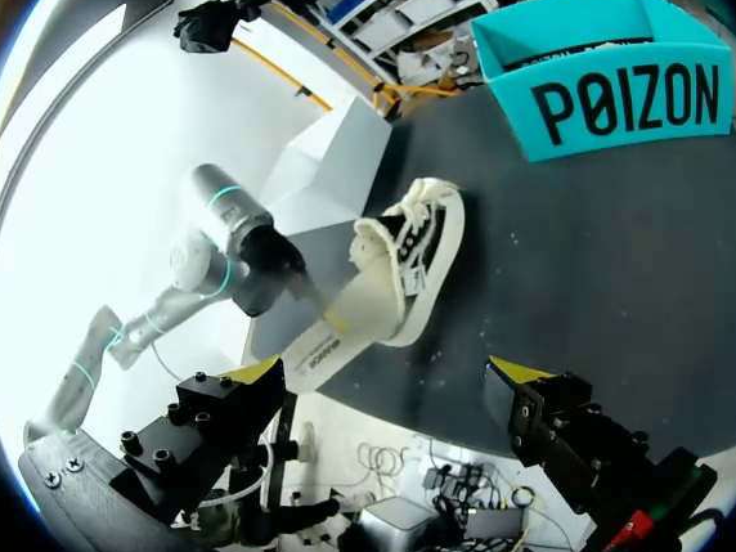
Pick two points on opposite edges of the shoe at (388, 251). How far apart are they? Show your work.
Real span: about 13.5 cm
Opposite edges: (355, 237), (445, 275)
Span in pixels = sqrt((445 - 355)^2 + (275 - 237)^2) = 98 px
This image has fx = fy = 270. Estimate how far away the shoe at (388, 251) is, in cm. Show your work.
Depth = focal length * real span / span in pixels = 270 * 13.5 / 98 = 37.2 cm
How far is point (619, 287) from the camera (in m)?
0.212
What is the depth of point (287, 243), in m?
0.344
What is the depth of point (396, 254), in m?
0.327
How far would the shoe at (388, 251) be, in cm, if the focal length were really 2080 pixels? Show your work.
Depth = focal length * real span / span in pixels = 2080 * 13.5 / 98 = 286.5 cm
